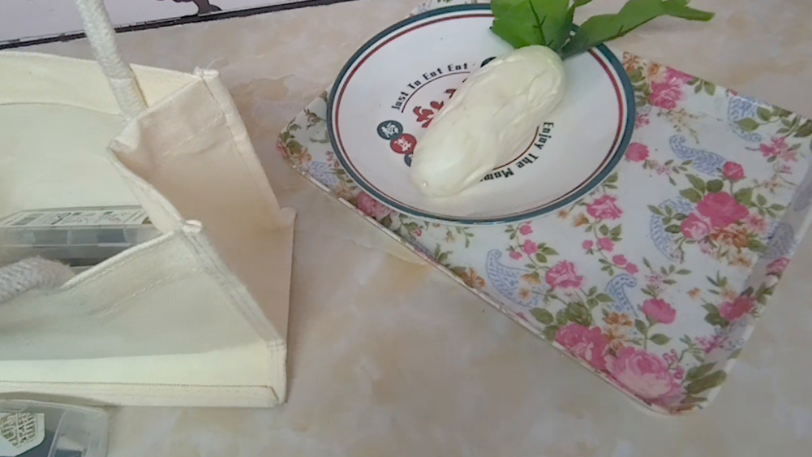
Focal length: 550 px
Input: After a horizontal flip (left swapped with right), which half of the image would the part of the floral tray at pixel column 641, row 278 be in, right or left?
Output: Left
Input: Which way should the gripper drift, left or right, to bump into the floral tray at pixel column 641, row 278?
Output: Right
